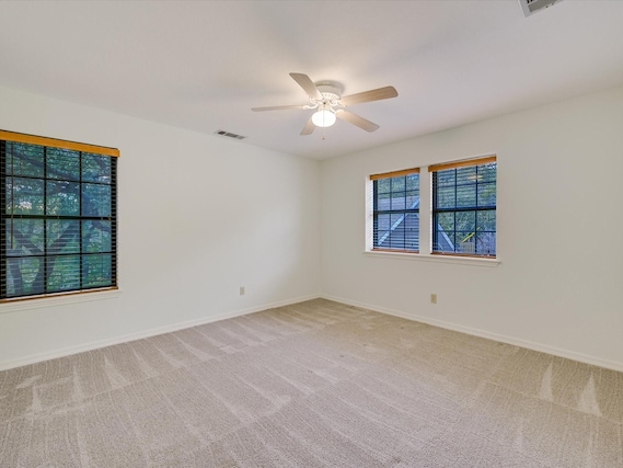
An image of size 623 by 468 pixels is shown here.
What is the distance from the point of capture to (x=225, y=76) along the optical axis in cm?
242

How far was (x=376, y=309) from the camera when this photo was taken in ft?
15.0

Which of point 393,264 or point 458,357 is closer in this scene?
point 458,357

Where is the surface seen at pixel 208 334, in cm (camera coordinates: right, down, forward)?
(-121, 118, 352)

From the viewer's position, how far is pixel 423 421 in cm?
203

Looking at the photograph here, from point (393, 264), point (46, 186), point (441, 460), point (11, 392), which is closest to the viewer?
point (441, 460)

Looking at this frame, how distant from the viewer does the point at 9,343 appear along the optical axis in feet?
8.55

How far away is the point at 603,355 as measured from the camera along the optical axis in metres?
2.83

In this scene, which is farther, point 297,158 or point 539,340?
point 297,158

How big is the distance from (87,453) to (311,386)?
1.48m

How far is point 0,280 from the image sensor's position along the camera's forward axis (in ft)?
8.42

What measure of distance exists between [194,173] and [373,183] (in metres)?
2.66

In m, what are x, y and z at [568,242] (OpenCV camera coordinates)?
(2.42, 0.08, 3.00)

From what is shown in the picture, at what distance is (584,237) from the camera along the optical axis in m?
2.92

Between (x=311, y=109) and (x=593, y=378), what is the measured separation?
3302 millimetres

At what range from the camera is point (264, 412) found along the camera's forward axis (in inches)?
81.9

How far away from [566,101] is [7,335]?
5.53m

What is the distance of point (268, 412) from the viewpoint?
208 cm

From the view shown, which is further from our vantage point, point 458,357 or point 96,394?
point 458,357

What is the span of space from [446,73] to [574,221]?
1.87 meters

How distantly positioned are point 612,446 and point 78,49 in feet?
13.6

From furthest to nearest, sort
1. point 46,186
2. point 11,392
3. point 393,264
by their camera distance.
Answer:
point 393,264 → point 46,186 → point 11,392

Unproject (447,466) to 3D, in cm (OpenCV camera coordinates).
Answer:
(71, 123, 165)
